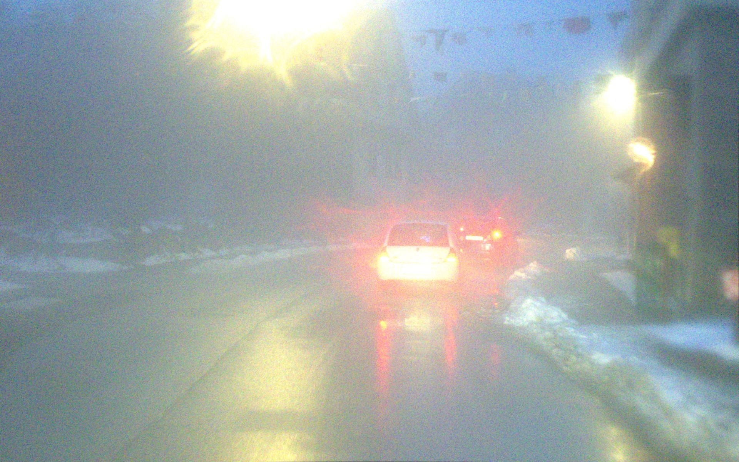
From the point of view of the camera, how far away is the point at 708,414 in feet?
30.5

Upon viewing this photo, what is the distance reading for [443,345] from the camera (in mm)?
24291

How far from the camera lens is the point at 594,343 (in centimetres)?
1473

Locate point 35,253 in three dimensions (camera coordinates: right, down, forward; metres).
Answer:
(-7.38, 0.60, 29.33)

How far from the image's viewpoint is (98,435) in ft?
29.2

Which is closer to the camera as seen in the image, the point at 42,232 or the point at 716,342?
the point at 716,342

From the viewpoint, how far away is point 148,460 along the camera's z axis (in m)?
7.86

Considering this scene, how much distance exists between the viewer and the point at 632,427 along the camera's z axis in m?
9.64

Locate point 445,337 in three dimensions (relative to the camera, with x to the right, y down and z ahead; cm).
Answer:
(144, 203, 2432)

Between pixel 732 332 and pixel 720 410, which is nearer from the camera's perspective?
pixel 720 410

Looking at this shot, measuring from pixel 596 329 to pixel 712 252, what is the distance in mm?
5774

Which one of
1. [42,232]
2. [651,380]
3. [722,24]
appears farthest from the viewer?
[42,232]

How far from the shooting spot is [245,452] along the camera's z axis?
823 centimetres

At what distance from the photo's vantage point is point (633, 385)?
11.3m

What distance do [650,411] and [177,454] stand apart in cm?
384

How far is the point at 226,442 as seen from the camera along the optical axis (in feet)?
28.5

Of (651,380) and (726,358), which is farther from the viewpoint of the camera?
(726,358)

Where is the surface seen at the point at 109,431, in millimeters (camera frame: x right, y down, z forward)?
(-1740, 1373, 8912)

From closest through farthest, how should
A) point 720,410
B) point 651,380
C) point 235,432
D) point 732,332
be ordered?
1. point 235,432
2. point 720,410
3. point 651,380
4. point 732,332

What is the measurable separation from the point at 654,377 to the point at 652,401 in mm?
1114

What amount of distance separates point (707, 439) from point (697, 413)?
0.56 m

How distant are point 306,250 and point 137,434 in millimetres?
6770

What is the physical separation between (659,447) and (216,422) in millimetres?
3104
